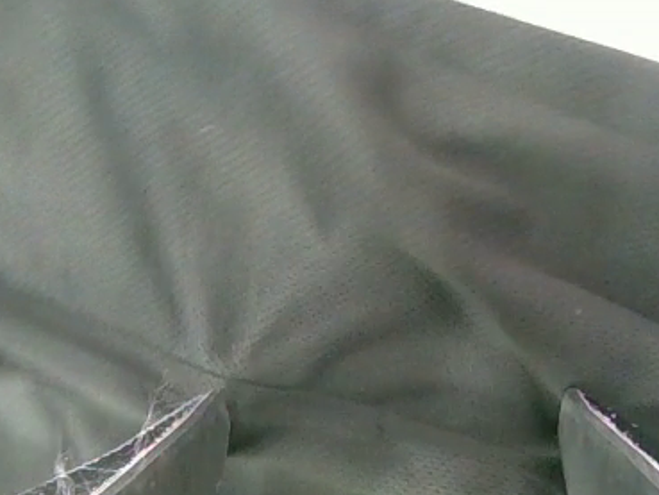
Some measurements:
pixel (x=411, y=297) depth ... 145 mm
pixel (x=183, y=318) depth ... 161 mm
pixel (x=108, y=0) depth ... 164 mm
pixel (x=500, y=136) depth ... 141 mm
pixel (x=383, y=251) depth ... 145 mm
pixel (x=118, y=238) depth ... 164 mm
